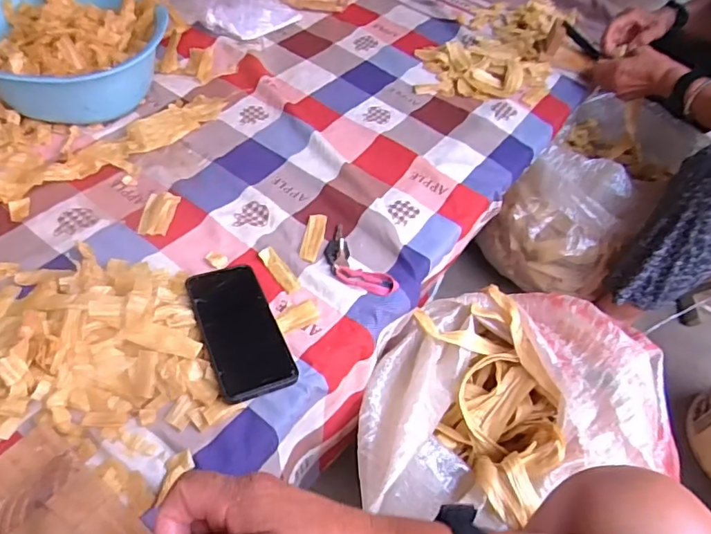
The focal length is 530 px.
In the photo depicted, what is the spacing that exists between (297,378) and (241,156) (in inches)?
13.60

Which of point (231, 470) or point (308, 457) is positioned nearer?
point (231, 470)

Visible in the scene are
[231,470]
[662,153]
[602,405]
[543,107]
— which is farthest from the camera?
[662,153]

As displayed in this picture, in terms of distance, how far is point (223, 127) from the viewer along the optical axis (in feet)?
2.500

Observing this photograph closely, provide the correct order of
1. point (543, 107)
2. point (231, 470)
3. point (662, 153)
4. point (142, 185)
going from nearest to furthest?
point (231, 470)
point (142, 185)
point (543, 107)
point (662, 153)

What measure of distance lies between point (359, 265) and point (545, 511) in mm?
322

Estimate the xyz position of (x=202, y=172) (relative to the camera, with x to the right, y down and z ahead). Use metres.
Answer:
(-0.203, -0.126, 0.701)

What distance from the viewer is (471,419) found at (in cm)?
67.8

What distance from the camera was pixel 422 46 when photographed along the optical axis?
0.943m

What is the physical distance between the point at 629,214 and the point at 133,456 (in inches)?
31.14

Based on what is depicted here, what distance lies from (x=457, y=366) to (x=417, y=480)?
16.1 centimetres

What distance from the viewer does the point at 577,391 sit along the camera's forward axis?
612 millimetres

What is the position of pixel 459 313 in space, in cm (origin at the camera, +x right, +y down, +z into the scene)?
(14.5, 6.5, 73.7)

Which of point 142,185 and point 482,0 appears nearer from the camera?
point 142,185

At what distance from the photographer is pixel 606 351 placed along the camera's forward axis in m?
0.649

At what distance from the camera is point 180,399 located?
508mm

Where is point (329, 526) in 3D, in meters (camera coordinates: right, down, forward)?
(-0.014, 0.136, 0.278)

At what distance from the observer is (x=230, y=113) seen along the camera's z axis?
779 mm

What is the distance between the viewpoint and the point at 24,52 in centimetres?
68.7

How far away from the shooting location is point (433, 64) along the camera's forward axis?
0.892m

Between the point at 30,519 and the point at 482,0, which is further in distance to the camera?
the point at 482,0

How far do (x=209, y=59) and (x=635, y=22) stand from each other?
0.692 metres

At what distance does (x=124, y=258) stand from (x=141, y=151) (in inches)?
7.20
